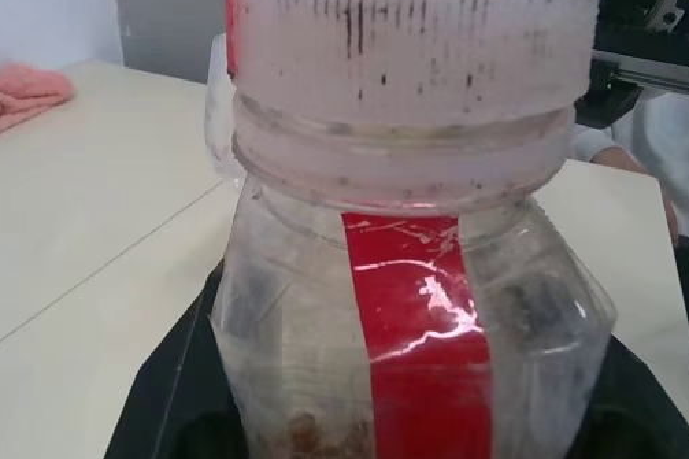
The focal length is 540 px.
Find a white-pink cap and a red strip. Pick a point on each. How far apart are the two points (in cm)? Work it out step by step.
White-pink cap: pixel (410, 74), depth ~ 5.4 cm
Red strip: pixel (422, 328), depth ~ 5.6 cm
Gap in the image plane ~ 2.6 cm
Depth gap = 5.6 - 5.4 = 0.2 cm
Distance = sqrt(gap in the image plane**2 + depth gap**2) = sqrt(2.6**2 + 0.2**2) = 2.6 cm
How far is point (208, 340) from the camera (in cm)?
6.7
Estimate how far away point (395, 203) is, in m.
0.057
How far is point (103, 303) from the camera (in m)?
0.334
